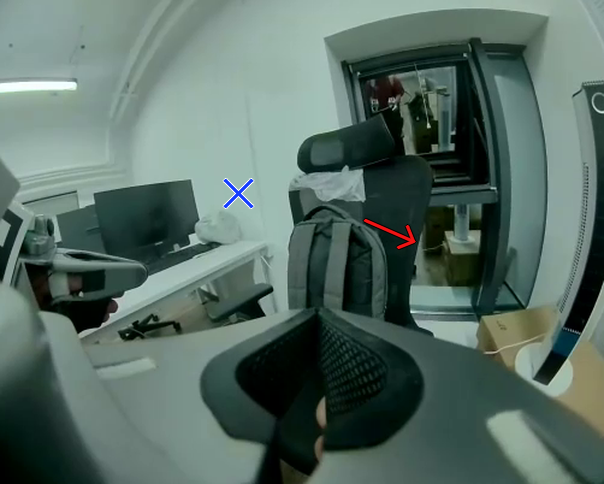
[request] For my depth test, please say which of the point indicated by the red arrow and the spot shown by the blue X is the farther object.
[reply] spot shown by the blue X
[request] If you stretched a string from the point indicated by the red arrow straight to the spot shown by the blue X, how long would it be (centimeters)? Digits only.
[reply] 107.0
